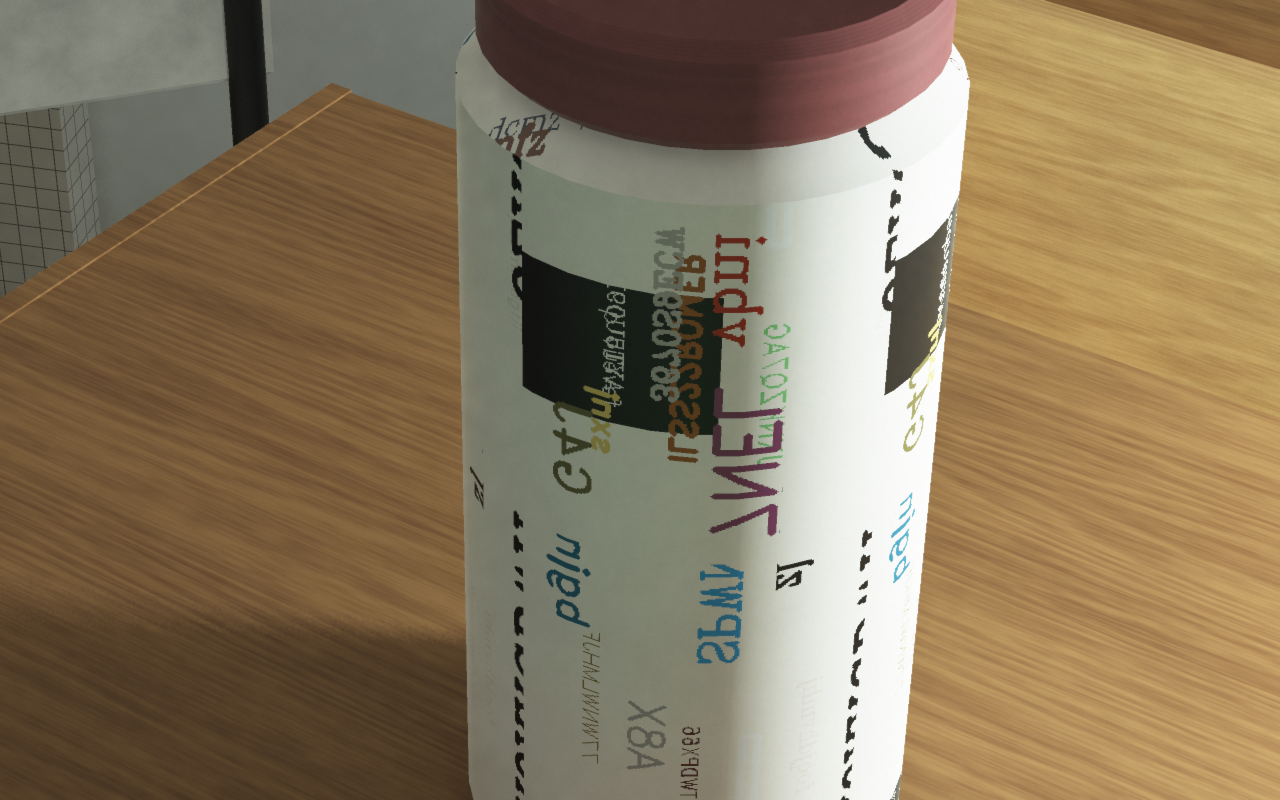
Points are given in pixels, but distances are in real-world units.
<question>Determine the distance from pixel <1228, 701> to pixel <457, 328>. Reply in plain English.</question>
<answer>Approximately 6.7 inches.</answer>
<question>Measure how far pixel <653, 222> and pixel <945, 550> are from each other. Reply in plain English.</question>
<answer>Straight line: 6.6 inches.</answer>
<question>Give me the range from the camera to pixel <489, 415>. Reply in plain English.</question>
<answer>The depth is 15.1 inches.</answer>
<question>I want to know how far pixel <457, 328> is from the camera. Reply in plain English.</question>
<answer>21.7 inches.</answer>
